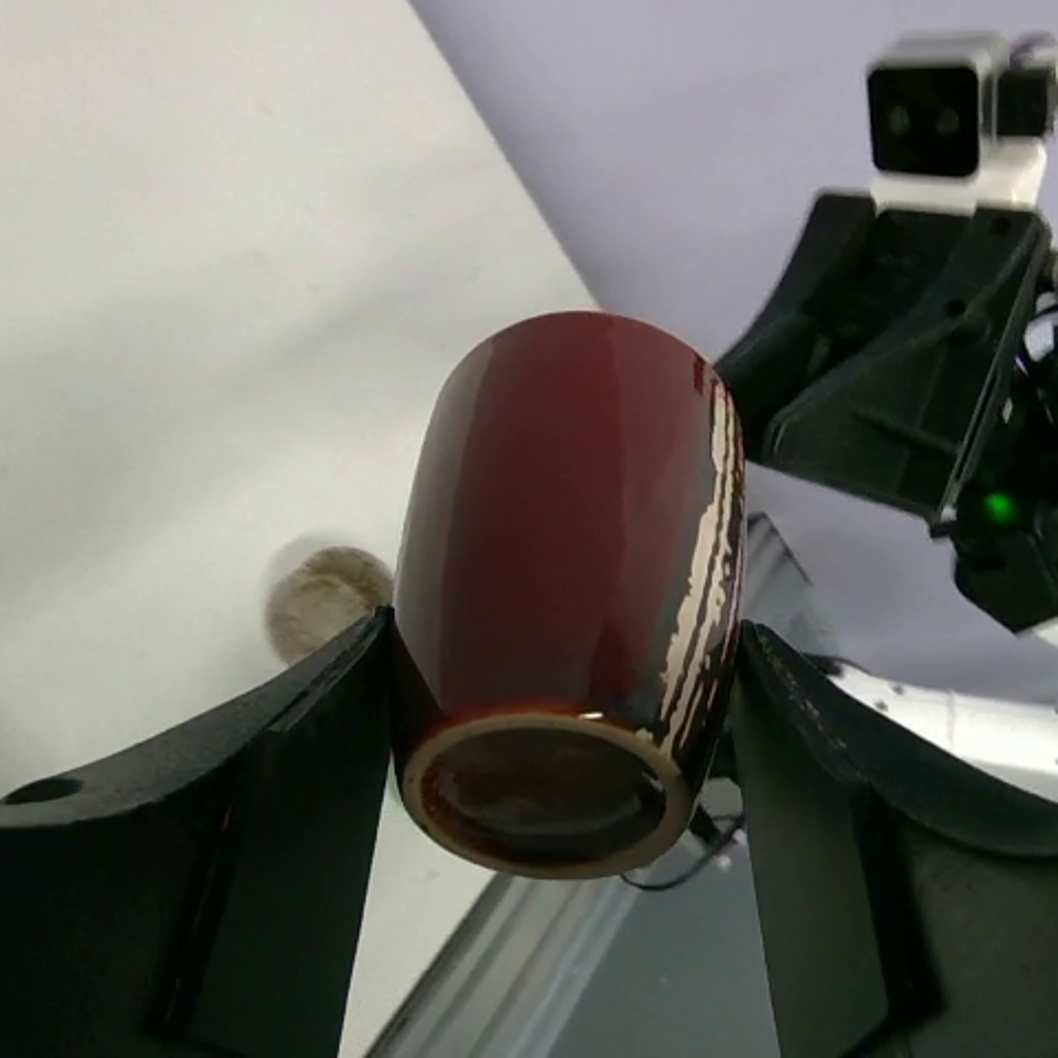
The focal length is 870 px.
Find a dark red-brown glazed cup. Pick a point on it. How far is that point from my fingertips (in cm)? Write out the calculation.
Where the fingertips would meet: at (568, 637), depth ≈ 14.9 cm
Dark red-brown glazed cup: at (569, 578), depth ≈ 11.8 cm
Ahead = object depth − fingertip depth = 11.8 − 14.9 = -3.1 cm
Right of the fingertips ≈ 0.1 cm
Down from the fingertips ≈ -1.2 cm
Total distance = √(ahead² + right² + down²) = √((-3.1)² + 0.1² + (-1.2)²) = 3.3 cm
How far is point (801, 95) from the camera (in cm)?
65.7
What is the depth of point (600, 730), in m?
0.109
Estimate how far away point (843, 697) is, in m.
0.108
